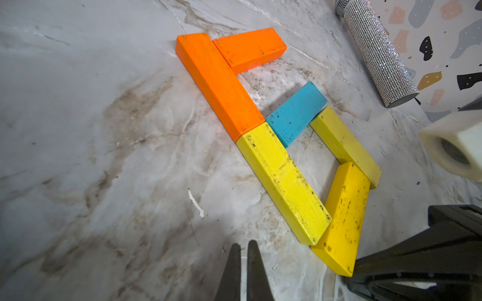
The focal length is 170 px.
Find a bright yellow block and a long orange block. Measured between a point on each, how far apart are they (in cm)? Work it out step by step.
Bright yellow block: pixel (284, 182), depth ≈ 12.5 cm
Long orange block: pixel (219, 83), depth ≈ 13.2 cm
Gap across the image ≈ 8.7 cm
Depth gap = 13.2 - 12.5 = 0.7 cm
Distance = √(gap across the image² + depth gap²) = √(8.7² + 0.7²) = 8.7 cm
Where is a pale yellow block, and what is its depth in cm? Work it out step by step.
Location: (344, 146)
Edge pixels: (319, 114), (377, 186)
Size in the image = √((377 - 319)² + (186 - 114)²) = 92 px
Real size ≈ 9.0 cm
Distance from the camera = focal length × real size / size in the image = 170 × 9.0 / 92 = 16.6 cm
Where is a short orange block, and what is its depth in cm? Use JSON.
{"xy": [250, 49], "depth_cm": 16.2}
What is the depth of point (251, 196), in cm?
12.6
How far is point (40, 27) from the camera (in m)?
0.107
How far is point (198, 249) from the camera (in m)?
0.100
